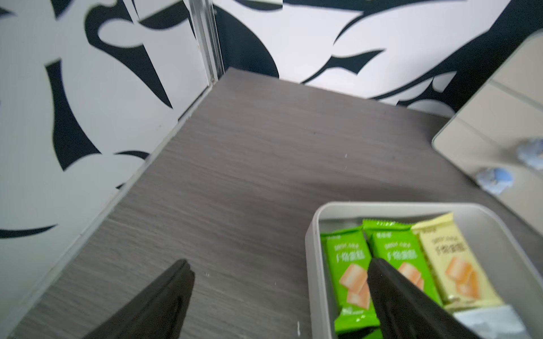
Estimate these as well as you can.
To make space for a caption beside the pale yellow packet seen at (464, 286), away from the green packet seen at (346, 249), should the image be padded on the right or left edge?
right
If my eyes are on the green packet seen at (346, 249) and I'm where the camera is, should I glance left or right to spot the pale yellow packet seen at (464, 286)?
right
